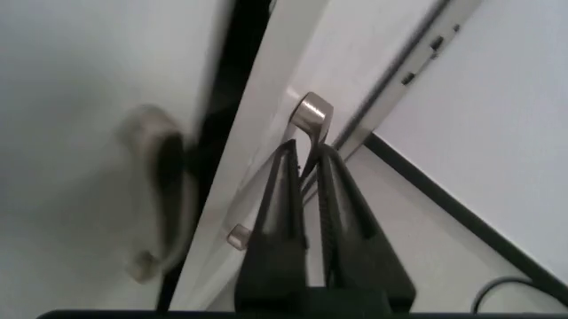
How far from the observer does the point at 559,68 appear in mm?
546

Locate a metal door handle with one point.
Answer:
(311, 112)
